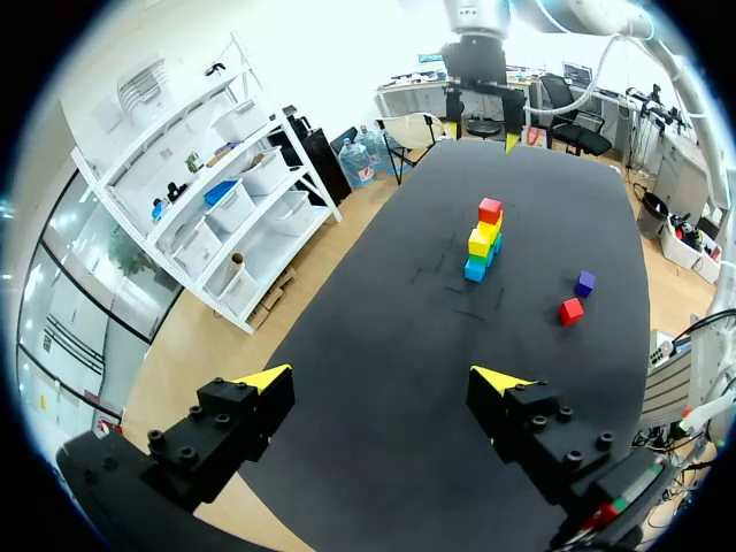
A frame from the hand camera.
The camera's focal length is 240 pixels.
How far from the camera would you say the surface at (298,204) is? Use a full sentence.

The depth of the surface at (298,204) is 5.2 ft.

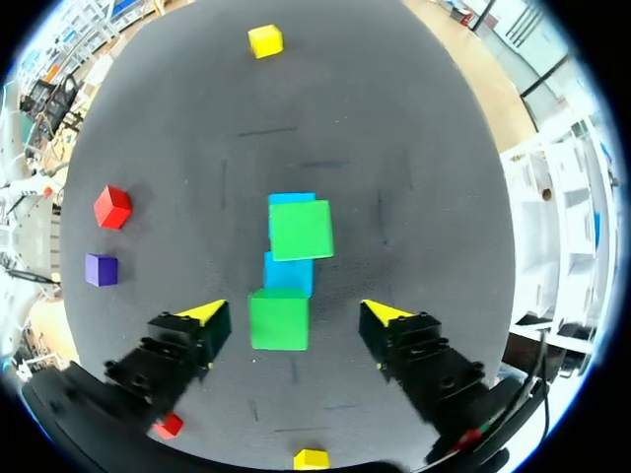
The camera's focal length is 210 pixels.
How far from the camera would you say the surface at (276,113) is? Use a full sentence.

The depth of the surface at (276,113) is 0.6 ft.

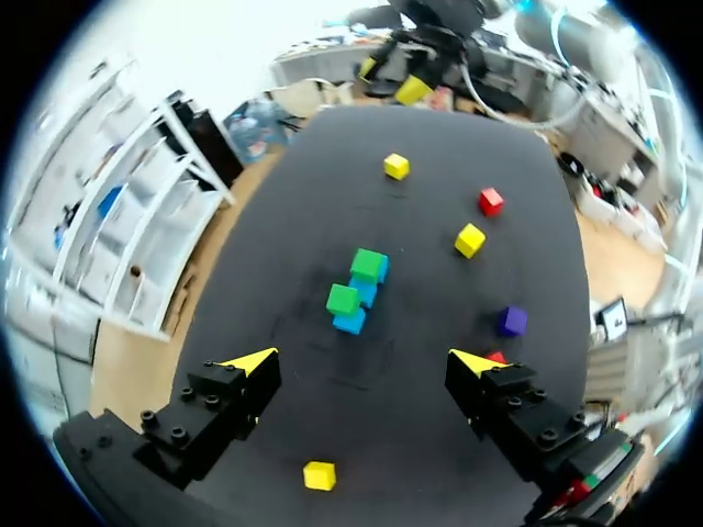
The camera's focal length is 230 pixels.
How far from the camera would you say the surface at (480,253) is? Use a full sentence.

The depth of the surface at (480,253) is 1.0 ft.

